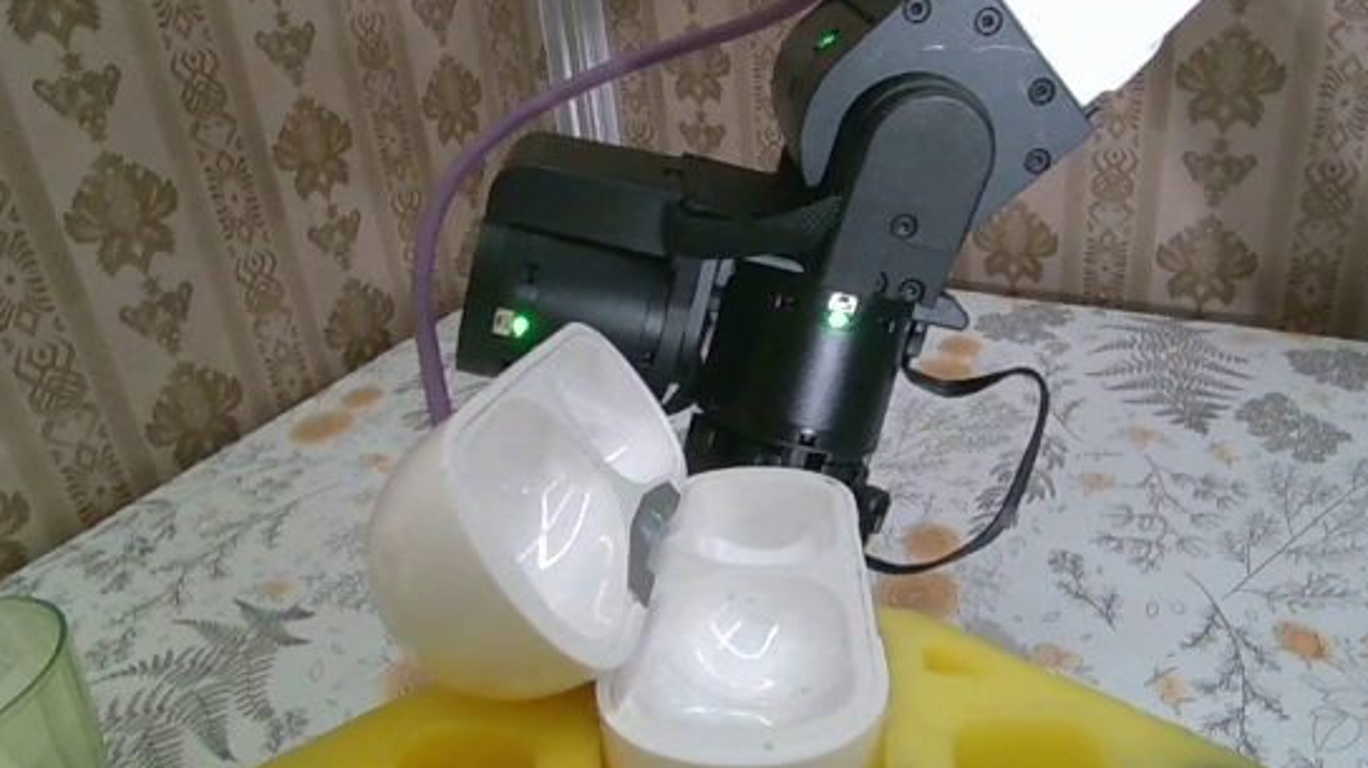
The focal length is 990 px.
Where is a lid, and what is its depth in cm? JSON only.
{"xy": [522, 519], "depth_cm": 7.1}
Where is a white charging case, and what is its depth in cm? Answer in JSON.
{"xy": [744, 676], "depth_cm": 6.9}
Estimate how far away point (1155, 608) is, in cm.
43.9
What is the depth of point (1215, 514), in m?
0.49
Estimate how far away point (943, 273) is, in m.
0.25
